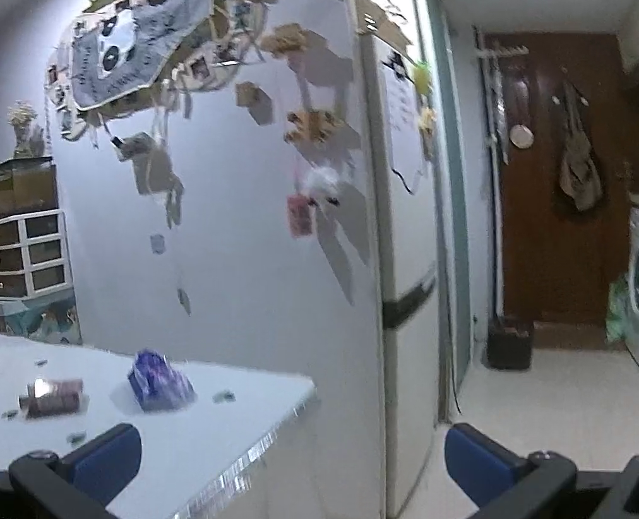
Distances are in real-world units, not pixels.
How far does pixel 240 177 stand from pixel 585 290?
2465 millimetres

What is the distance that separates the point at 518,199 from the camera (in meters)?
2.77

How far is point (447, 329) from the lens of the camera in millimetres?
1742

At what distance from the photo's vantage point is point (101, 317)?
1.51 meters

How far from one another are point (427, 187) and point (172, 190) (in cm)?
76.3

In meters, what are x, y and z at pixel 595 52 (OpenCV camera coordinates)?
(1.769, -1.376, 2.437)

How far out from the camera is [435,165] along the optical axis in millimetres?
1537

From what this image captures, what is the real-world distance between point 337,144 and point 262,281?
40.4 cm

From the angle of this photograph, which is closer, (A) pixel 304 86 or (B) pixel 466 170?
(A) pixel 304 86

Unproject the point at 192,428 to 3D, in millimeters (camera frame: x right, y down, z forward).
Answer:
(-137, 181, 471)

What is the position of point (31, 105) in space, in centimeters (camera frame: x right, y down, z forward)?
(-110.1, -63.5, 151.5)

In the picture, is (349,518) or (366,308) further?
(349,518)

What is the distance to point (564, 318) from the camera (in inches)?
108.97

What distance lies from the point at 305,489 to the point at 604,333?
279.5 centimetres

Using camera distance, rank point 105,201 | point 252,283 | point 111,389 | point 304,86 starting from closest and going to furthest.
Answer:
point 111,389, point 304,86, point 252,283, point 105,201

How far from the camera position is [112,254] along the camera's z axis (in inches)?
56.67

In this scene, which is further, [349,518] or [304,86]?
[349,518]

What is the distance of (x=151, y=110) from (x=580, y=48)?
2651mm

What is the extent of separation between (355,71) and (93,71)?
2.924 feet

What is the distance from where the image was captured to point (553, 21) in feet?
7.68

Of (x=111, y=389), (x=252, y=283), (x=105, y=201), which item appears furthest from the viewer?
(x=105, y=201)

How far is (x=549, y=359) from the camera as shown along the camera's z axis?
7.763 ft

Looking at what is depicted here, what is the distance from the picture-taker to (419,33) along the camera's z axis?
5.092 feet
